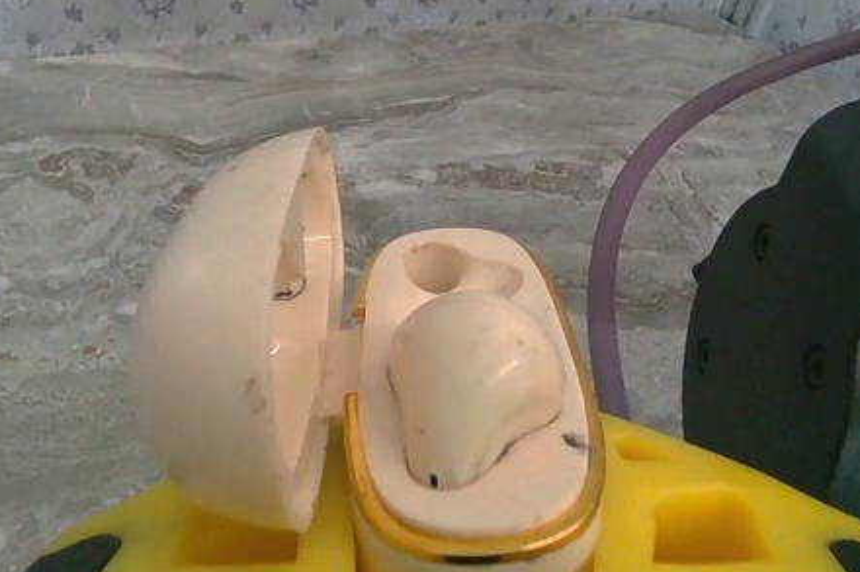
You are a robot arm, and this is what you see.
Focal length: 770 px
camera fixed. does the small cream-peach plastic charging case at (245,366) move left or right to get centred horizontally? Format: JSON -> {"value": "right"}
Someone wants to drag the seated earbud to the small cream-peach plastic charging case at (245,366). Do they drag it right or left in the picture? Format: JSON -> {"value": "left"}
